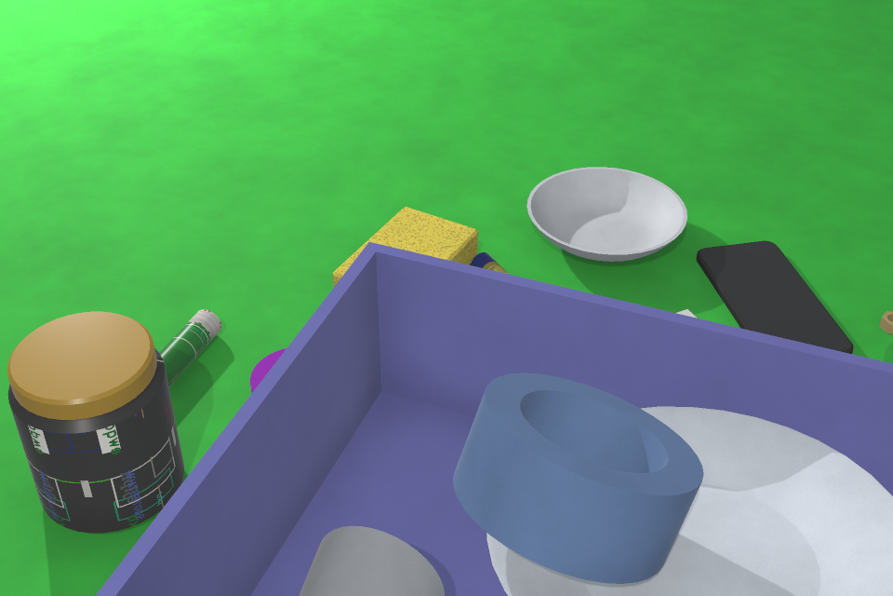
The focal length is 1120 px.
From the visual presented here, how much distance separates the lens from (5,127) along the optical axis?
3.468 feet

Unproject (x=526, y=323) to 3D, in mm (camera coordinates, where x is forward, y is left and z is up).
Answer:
(683, -49, -16)

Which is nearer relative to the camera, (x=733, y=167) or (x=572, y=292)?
(x=572, y=292)

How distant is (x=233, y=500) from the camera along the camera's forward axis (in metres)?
0.580

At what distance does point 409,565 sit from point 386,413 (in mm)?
192

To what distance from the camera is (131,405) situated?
625 millimetres

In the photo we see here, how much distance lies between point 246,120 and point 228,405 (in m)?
0.398

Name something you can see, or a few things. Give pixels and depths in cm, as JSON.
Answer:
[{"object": "battery", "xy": [189, 343], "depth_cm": 78.1}, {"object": "phone", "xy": [770, 294], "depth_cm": 84.6}]

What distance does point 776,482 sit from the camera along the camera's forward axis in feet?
1.971

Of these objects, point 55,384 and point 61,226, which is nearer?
point 55,384

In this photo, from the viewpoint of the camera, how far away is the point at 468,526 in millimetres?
672

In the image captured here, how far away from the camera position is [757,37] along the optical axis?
1.225 m

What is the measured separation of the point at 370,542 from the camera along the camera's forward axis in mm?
570

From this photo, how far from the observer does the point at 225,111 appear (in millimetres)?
1085

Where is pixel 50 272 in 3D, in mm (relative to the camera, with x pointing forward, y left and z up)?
(876, 310, 20)

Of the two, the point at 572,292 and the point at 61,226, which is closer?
the point at 572,292

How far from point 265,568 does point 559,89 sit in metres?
0.642

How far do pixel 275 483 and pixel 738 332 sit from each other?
275mm
